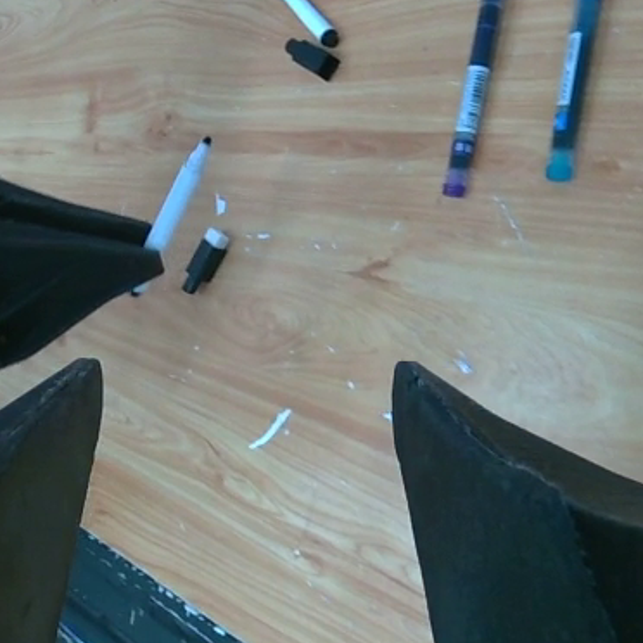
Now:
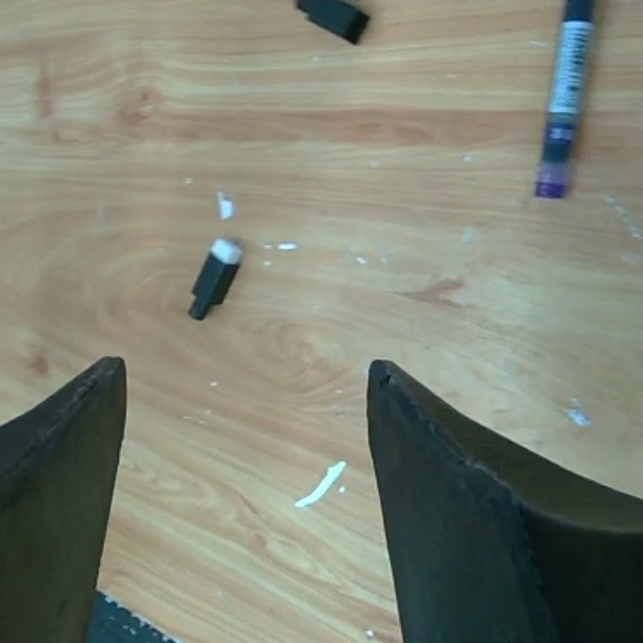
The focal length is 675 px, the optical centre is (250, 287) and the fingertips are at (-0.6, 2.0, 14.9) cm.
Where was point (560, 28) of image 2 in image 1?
[466, 70]
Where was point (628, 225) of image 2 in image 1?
[507, 218]
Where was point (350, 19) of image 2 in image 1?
[322, 61]
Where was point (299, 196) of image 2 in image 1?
[276, 196]
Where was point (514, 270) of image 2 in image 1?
[426, 252]
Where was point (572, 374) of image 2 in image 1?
[462, 332]
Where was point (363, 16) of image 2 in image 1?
[335, 60]
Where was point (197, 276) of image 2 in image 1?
[191, 258]
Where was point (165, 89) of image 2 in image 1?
[184, 112]
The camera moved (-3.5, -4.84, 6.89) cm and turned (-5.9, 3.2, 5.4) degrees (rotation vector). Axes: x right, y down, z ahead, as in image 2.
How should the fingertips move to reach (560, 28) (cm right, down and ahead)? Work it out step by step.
Match in image 1: (466, 70)
Lens distortion: small
Without the rotation = (466, 70) rotated by (5.9, -3.2, -5.4) degrees = (408, -24)
Shift in x = 408 - 560 = -152 px
Pixels from centre = 408 - 250 = 158 px
Depth = (focal length * move right - pixels from centre * move ahead) / shift = (675 * (-3.5) - 158 * 6.89) / (-152) = (-2362.5 - 1088.62) / (-152) = -3451.12 / (-152) = 22.7 cm
Right of the camera: about 10.6 cm
Down from the camera: about -8.8 cm
From the fingertips = (right, down, depth) - fingertips = (10.6, -8.8, 22.7) - (-0.6, 2.0, 14.9) = (11.2, -10.8, 7.8) cm
Between the fingers? no
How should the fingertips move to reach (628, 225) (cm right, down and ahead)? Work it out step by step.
Match in image 1: (507, 218)
Lens distortion: small
Without the rotation = (507, 218) rotated by (5.9, -3.2, -5.4) degrees = (458, 127)
Shift in x = 458 - 628 = -170 px
Pixels from centre = 458 - 250 = 208 px
Depth = (focal length * move right - pixels from centre * move ahead) / shift = (675 * (-3.5) - 208 * 6.89) / (-170) = (-2362.5 - 1433.12) / (-170) = -3795.62 / (-170) = 22.3 cm
Right of the camera = (x - centre x) * depth / focal length = (628 - 250) * 22.3 / 675 = 12.5 cm
Down from the camera = (y - centre y) * depth / focal length = (225 - 287) * 22.3 / 675 = -2.0 cm
From the fingertips = (right, down, depth) - fingertips = (12.5, -2.0, 22.3) - (-0.6, 2.0, 14.9) = (13.1, -4.0, 7.4) cm
Between the fingers? no
